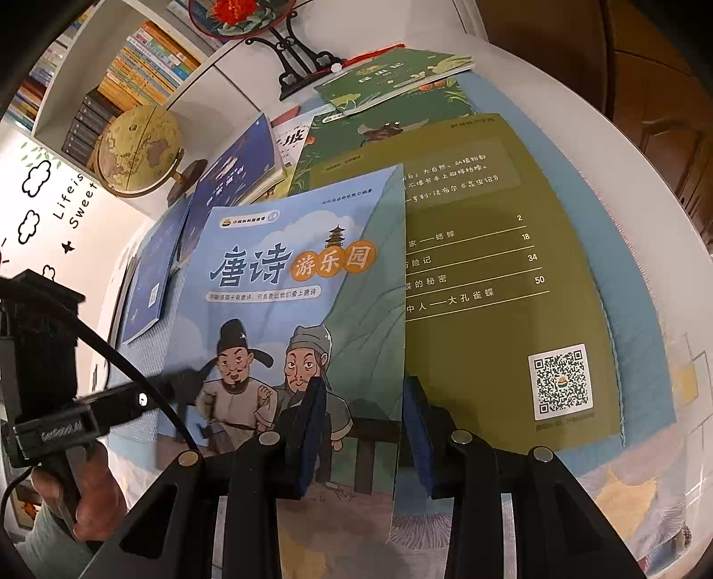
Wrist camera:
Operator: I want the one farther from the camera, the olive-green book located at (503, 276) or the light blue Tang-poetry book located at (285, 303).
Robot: The light blue Tang-poetry book sits farther back.
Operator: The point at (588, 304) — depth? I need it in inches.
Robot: Its depth is about 3.9 inches.
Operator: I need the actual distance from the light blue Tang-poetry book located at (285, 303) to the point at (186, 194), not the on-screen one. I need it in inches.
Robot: Approximately 17.6 inches.
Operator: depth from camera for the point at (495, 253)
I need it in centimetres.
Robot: 12.6 centimetres from the camera.
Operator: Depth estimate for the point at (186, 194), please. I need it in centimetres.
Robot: 41.2 centimetres or so.
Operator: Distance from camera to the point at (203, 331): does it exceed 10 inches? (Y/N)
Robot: N
